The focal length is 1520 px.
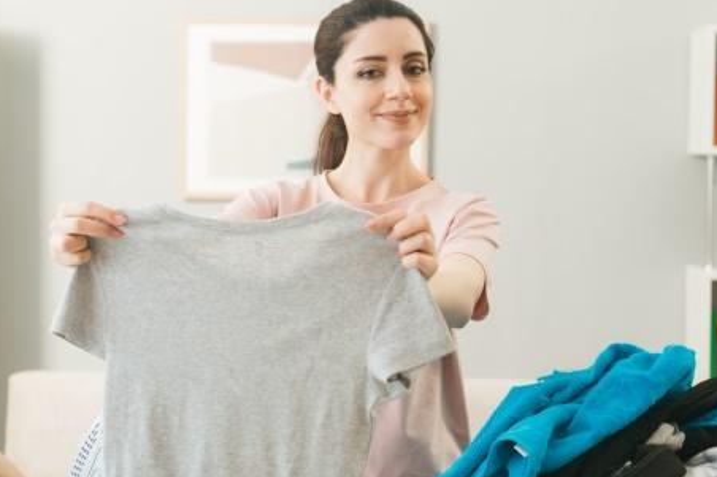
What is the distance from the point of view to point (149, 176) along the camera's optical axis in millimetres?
4484

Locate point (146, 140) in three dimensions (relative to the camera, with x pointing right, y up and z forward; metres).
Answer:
(-0.62, 0.29, 4.49)

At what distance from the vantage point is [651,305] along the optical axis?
4.41m

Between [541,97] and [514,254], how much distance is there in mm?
464

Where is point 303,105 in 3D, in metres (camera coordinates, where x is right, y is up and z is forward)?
(-0.16, 0.39, 4.43)

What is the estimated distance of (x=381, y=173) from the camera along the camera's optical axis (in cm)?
204

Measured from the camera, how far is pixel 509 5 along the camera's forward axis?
14.5 feet

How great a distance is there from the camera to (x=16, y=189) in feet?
14.9

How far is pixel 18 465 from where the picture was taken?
3.33 meters

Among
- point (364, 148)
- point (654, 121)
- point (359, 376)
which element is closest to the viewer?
point (359, 376)

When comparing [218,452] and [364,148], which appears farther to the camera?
[364,148]

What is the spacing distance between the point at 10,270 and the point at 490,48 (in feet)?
5.16

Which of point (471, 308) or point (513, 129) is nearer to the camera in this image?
point (471, 308)

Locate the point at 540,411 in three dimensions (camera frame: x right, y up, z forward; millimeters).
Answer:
(218, -207, 1808)

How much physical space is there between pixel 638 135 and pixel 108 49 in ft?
5.16

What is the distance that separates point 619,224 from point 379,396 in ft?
9.24

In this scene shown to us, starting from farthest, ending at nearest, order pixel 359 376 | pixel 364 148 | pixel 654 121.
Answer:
pixel 654 121
pixel 364 148
pixel 359 376

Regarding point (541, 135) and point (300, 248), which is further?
point (541, 135)

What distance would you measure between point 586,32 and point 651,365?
2739 millimetres

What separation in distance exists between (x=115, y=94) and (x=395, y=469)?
9.19 ft

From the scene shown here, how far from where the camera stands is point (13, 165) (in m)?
4.53

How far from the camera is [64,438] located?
3317 mm

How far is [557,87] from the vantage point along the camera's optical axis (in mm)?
4417
